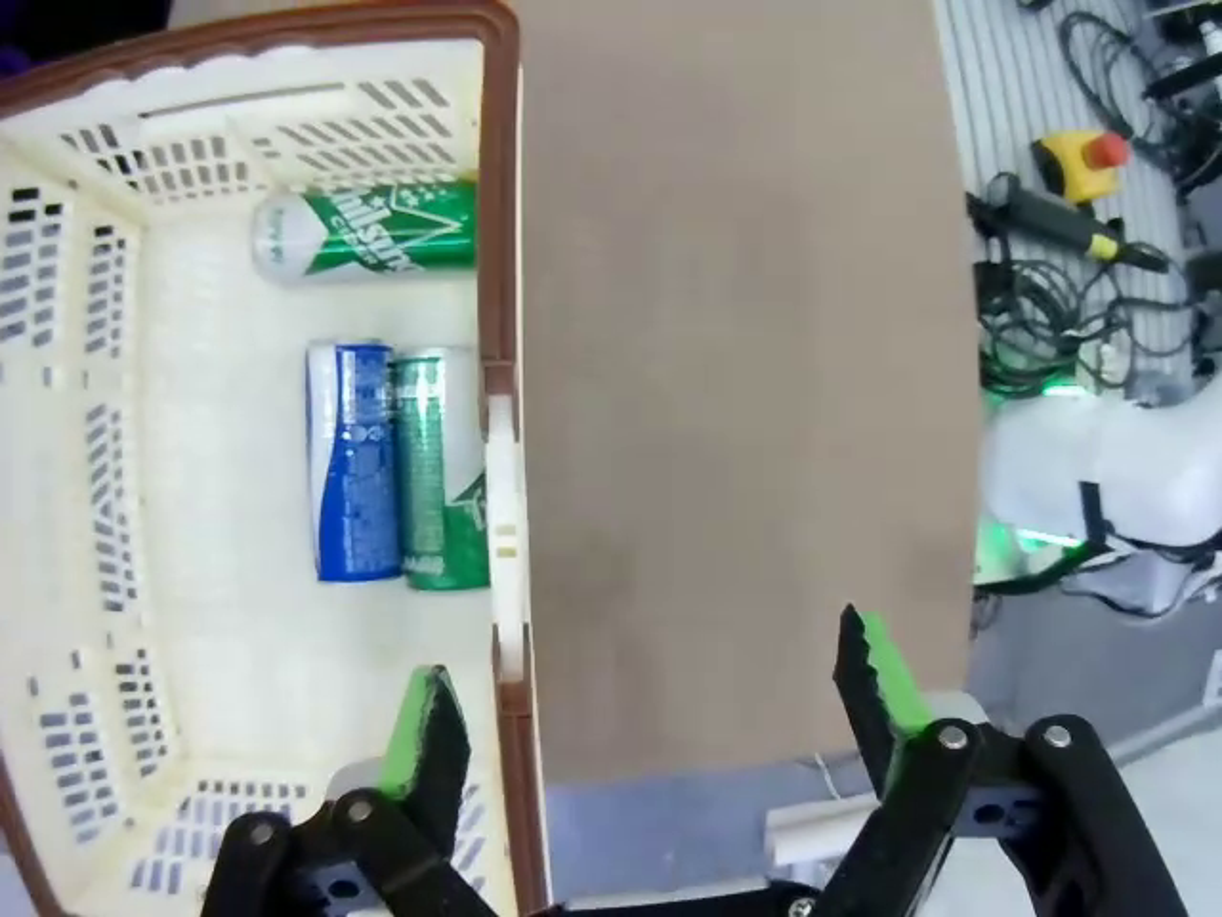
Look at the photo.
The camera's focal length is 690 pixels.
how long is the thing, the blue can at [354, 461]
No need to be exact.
Approx. 13 centimeters.
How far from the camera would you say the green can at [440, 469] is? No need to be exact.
Approx. 36 centimeters.
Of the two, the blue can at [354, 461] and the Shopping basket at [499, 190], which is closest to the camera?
The Shopping basket.
